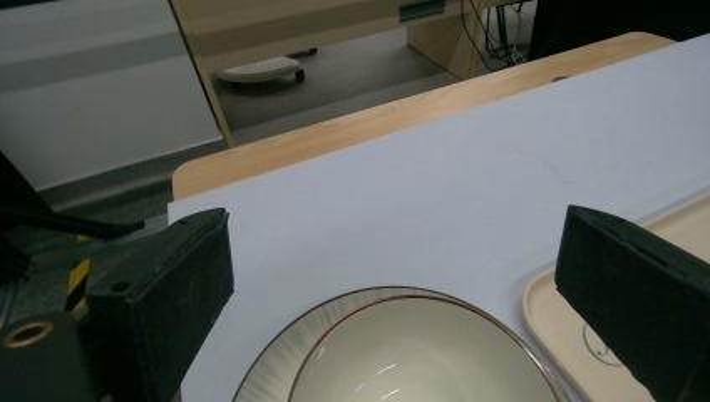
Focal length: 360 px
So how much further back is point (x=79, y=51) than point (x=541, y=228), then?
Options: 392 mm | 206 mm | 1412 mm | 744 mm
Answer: 744 mm
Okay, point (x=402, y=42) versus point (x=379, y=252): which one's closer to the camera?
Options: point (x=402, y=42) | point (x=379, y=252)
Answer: point (x=379, y=252)
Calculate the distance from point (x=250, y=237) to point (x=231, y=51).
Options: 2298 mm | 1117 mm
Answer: 1117 mm
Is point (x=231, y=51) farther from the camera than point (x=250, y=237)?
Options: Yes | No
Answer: Yes
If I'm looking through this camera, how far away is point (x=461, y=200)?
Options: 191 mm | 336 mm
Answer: 336 mm
